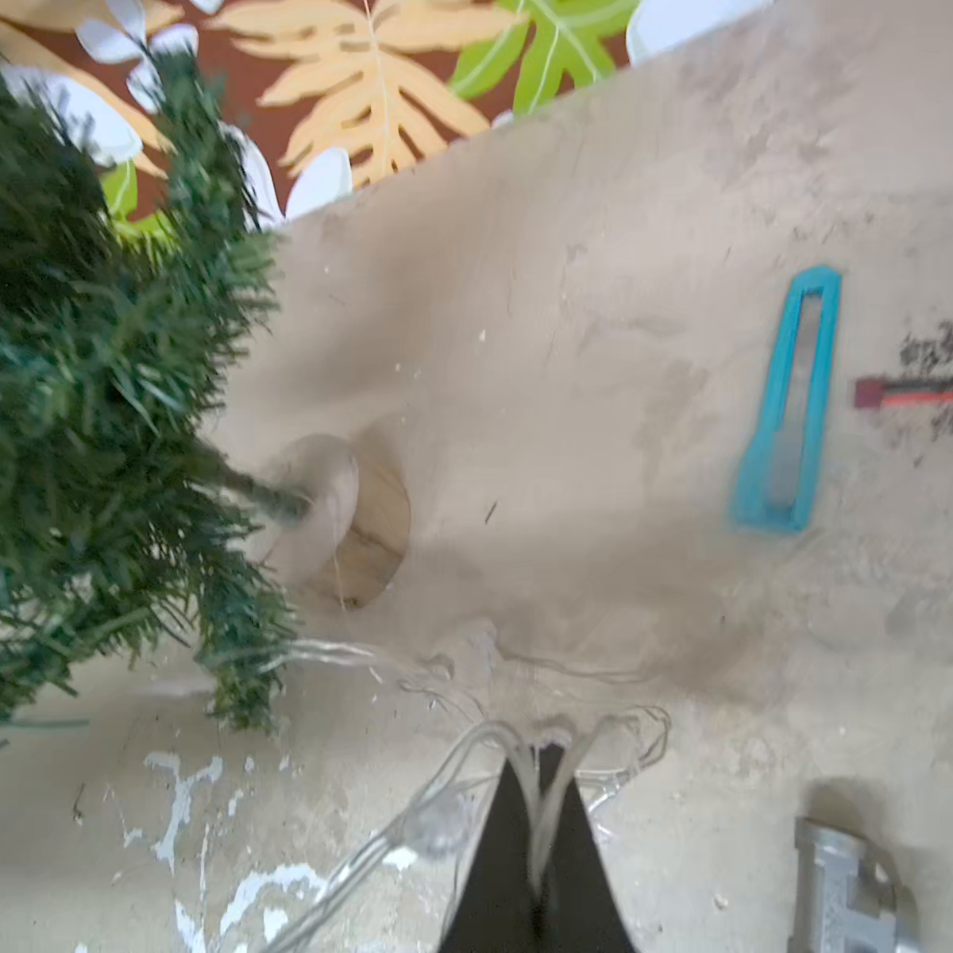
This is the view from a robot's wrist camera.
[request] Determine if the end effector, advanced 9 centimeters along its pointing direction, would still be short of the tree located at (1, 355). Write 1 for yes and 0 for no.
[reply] 0
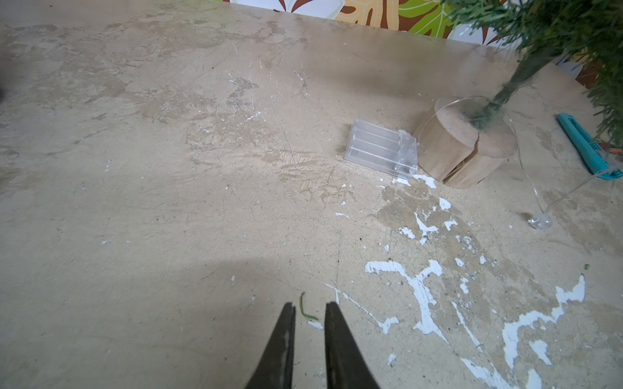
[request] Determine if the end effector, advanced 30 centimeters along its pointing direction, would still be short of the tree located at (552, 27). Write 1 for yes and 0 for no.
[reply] 0
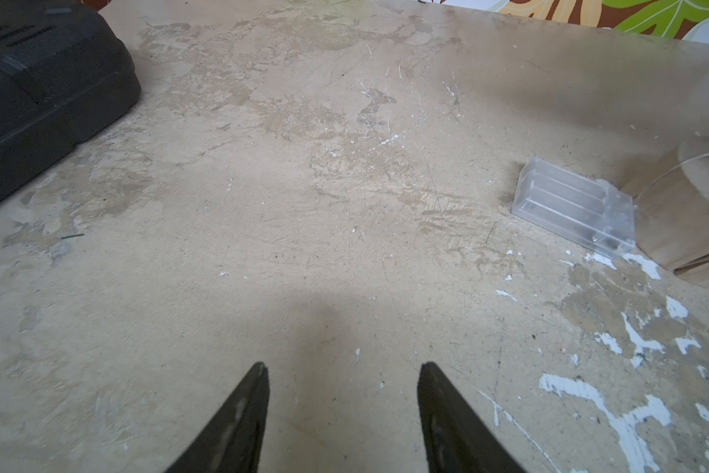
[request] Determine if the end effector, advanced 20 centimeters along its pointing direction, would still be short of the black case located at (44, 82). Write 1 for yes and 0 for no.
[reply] 0
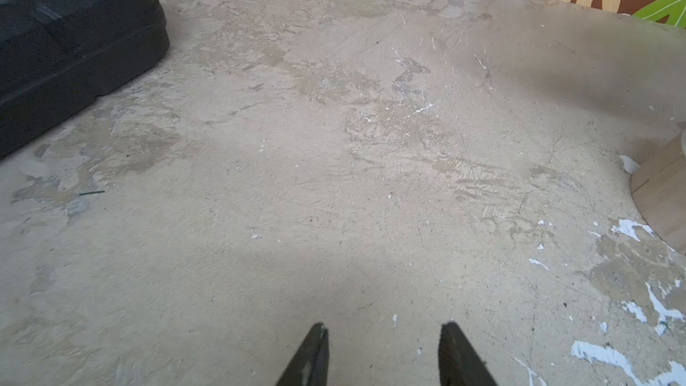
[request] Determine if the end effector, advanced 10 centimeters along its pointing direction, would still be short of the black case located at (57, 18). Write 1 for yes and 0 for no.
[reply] 1
